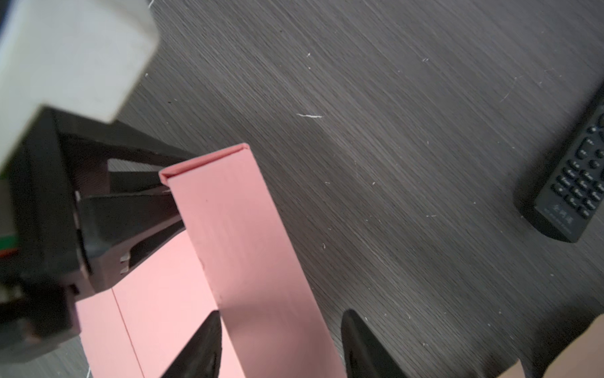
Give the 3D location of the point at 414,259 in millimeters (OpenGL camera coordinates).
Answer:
(100, -60, -210)

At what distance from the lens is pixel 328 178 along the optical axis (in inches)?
8.27

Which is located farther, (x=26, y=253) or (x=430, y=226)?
(x=430, y=226)

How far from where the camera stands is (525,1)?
24.5cm

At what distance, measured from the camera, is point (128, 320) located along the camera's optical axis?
17.0 centimetres

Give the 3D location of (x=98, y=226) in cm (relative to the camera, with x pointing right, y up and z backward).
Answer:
(-7.6, -1.3, -7.8)

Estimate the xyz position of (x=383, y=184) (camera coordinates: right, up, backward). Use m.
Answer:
(0.074, 0.003, -0.214)

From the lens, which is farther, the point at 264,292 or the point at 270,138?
the point at 270,138

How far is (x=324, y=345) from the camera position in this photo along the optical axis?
0.325 ft

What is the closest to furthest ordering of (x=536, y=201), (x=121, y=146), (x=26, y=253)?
(x=26, y=253)
(x=121, y=146)
(x=536, y=201)

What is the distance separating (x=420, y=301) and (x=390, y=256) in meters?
0.04

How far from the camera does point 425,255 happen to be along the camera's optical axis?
0.692ft

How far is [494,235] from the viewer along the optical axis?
21.8 centimetres

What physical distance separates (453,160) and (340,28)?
0.16m

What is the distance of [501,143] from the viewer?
22.8 cm

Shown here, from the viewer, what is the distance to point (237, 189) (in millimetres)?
102

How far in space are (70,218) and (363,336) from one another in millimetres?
109

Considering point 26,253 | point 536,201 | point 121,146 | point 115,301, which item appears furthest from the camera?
point 536,201

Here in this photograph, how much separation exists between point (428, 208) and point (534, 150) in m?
0.11

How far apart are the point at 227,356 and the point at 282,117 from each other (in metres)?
0.20

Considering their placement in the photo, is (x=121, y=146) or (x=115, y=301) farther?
(x=115, y=301)

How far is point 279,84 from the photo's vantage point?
215mm

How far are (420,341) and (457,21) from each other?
0.28m
